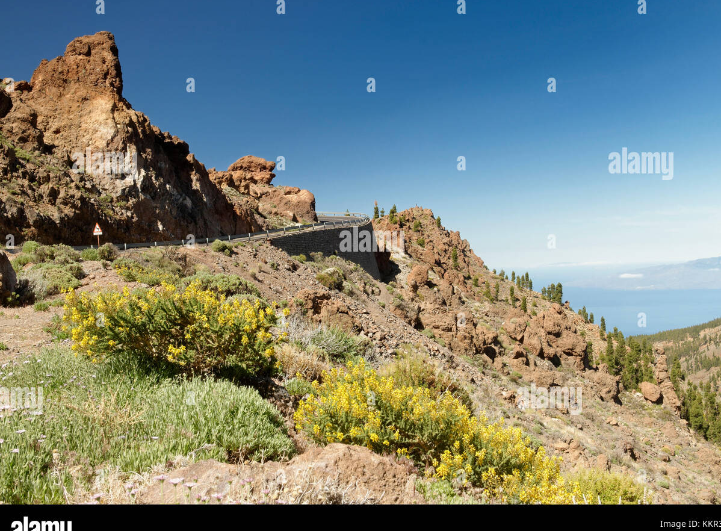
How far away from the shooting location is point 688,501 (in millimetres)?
13829

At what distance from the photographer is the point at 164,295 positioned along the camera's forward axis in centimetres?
632

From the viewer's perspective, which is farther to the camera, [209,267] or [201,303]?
[209,267]

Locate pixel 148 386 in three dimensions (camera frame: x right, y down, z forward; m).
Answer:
(-2.69, 1.53, 5.09)

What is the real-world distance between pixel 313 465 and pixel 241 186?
2215 inches

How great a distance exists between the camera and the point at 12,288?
1097 cm

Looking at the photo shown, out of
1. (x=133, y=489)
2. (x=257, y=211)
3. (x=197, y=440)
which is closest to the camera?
(x=133, y=489)

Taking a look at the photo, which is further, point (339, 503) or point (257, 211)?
point (257, 211)

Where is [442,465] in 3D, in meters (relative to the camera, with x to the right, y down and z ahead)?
(0.92, 2.24, 4.39)

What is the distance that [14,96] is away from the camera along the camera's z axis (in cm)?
2568

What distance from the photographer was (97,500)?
112 inches

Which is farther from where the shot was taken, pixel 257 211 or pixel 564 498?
pixel 257 211

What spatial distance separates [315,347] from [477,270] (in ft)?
187

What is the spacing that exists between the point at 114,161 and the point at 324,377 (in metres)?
26.4

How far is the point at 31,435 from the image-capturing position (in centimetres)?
367

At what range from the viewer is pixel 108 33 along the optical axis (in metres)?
27.9

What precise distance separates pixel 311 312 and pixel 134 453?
35.6ft

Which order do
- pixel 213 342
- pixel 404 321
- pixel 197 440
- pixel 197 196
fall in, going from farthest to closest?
1. pixel 197 196
2. pixel 404 321
3. pixel 213 342
4. pixel 197 440

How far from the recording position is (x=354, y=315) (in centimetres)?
1511

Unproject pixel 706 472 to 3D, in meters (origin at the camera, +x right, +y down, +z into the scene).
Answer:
(19.73, 11.81, 21.83)

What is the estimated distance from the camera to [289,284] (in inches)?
846

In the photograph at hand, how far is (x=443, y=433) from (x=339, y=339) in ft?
21.5

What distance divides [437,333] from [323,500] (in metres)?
21.5
